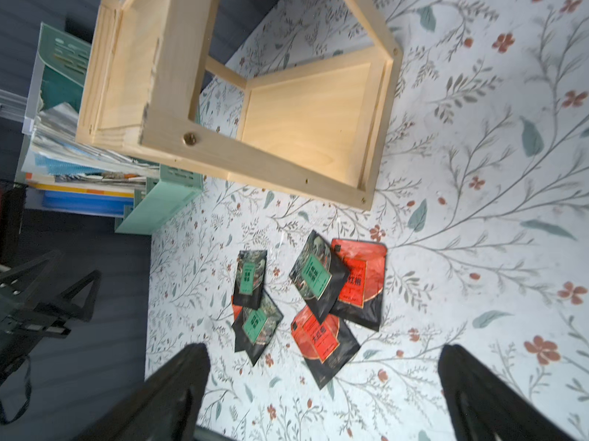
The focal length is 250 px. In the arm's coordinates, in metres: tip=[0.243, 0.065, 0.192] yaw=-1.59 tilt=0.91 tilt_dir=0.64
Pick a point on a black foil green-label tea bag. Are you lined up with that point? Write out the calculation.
Black foil green-label tea bag: pixel (318, 273)
Where the gripper would land if it went straight down: (444, 308)
Error right in the picture ≈ -0.154 m
Error up in the picture ≈ 0.029 m
Picture right, in the arm's axes = (cos(yaw), sin(yaw)) = (cos(-1.59), sin(-1.59)) = (-0.019, -1.000)
Picture up, in the arm's axes = (-sin(yaw), cos(yaw)) = (1.000, -0.019)
Move = error right · picture right + error up · picture up = -0.154 · (-0.019, -1.000) + 0.029 · (1.000, -0.019) = (0.032, 0.153) m
Goal = tip + move = (0.243, 0.065) + (0.032, 0.153) = (0.275, 0.218) m
Distance to move = √(0.032² + 0.153²) = 0.156 m
Lined up (within 0.02 m)? 0.156 ≥ 0.02, so no
